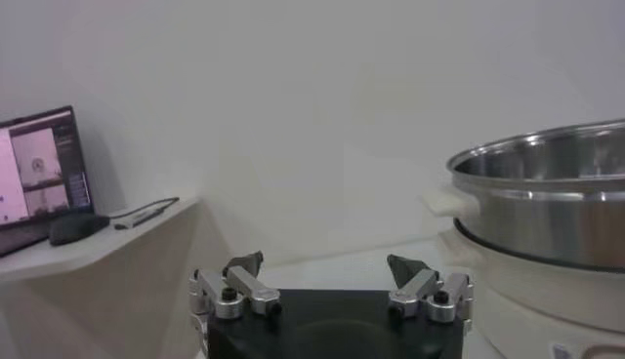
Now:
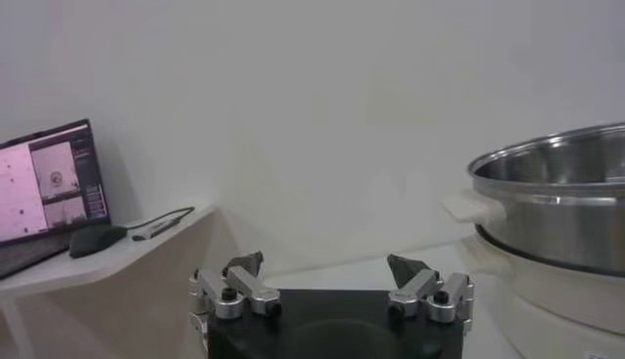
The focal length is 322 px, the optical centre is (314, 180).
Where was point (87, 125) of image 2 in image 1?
[70, 112]
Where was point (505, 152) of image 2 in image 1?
[484, 149]
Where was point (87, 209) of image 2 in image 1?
[70, 197]
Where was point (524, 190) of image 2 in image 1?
[497, 185]
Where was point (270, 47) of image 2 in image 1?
[258, 38]
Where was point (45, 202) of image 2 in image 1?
[26, 189]
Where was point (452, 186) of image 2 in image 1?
[436, 182]
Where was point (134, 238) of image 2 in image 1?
[116, 227]
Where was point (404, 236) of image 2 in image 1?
[388, 230]
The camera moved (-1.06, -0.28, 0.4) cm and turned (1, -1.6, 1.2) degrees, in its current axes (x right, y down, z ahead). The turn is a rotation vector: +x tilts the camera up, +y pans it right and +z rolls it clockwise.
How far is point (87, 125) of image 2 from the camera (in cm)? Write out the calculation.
Same point in image 1: (70, 112)
Lens distortion: small
Without the rotation = (70, 112) rotated by (-1, 1.6, -1.2) degrees = (83, 124)
Disparity in x = 83 - 87 = -4 px, too small to triangulate
Depth by eye ~ 72.1 cm
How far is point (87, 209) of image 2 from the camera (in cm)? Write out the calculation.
Same point in image 1: (70, 197)
Lens distortion: small
Without the rotation = (70, 197) rotated by (-1, 1.6, -1.2) degrees = (84, 207)
Disparity in x = 84 - 87 = -3 px, too small to triangulate
Depth by eye ~ 72.7 cm
